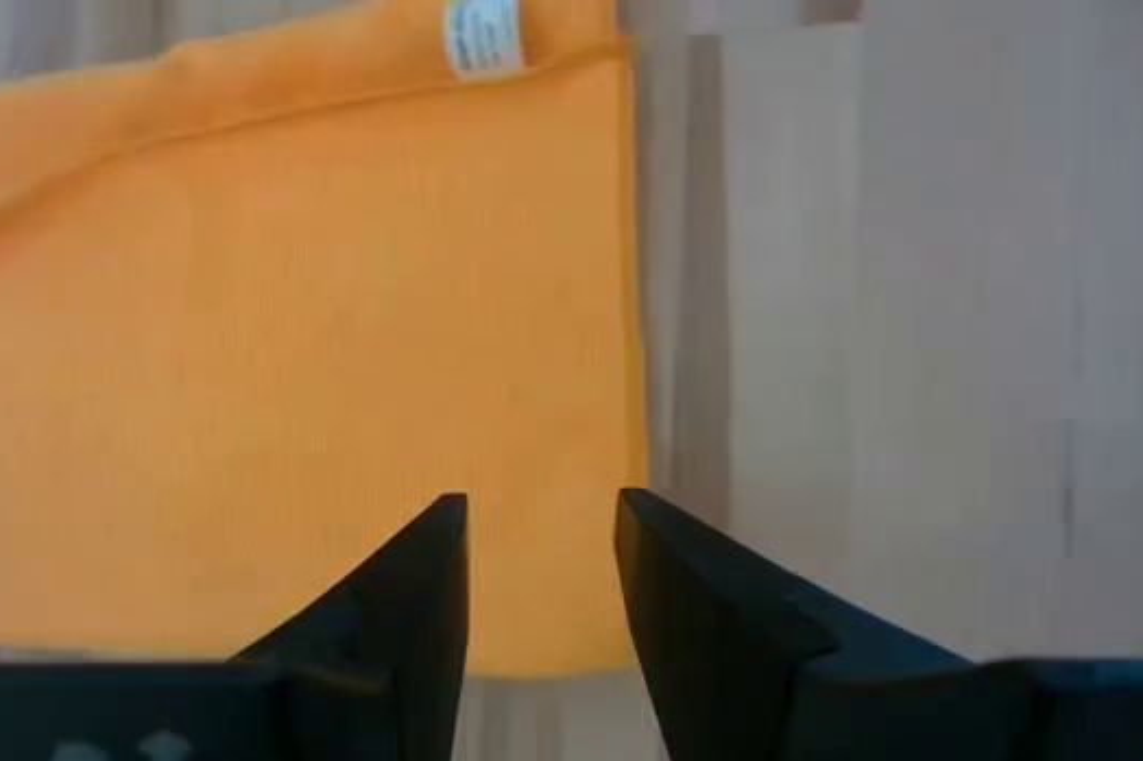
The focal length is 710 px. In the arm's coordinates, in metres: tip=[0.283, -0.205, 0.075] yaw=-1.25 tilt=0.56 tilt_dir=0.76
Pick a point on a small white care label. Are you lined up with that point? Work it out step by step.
Small white care label: pixel (474, 53)
Where the gripper would land: (593, 516)
Error right in the image ≈ -0.030 m
Error up in the image ≈ 0.137 m
Image right, in the arm's axes = (cos(yaw), sin(yaw)) = (cos(-1.25), sin(-1.25)) = (0.315, -0.949)
Image up, in the arm's axes = (-sin(yaw), cos(yaw)) = (0.949, 0.315)
Move = error right × image right + error up × image up = -0.030 × (0.315, -0.949) + 0.137 × (0.949, 0.315) = (0.121, 0.072) m
Target = tip + move = (0.283, -0.205) + (0.121, 0.072) = (0.404, -0.133) m
Length of the move = √(0.121² + 0.072²) = 0.141 m
Lined up (within 0.02 m)? 0.141 ≥ 0.02, so no
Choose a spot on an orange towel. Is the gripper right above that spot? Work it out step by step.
Orange towel: pixel (227, 280)
Where the gripper would land: (593, 516)
Error right in the image ≈ -0.118 m
Error up in the image ≈ 0.076 m
Image right, in the arm's axes = (cos(yaw), sin(yaw)) = (cos(-1.25), sin(-1.25)) = (0.315, -0.949)
Image up, in the arm's axes = (-sin(yaw), cos(yaw)) = (0.949, 0.315)
Move = error right × image right + error up × image up = -0.118 × (0.315, -0.949) + 0.076 × (0.949, 0.315) = (0.035, 0.136) m
Target = tip + move = (0.283, -0.205) + (0.035, 0.136) = (0.318, -0.069) m
Length of the move = √(0.035² + 0.136²) = 0.140 m
Lined up (within 0.02 m)? 0.140 ≥ 0.02, so no
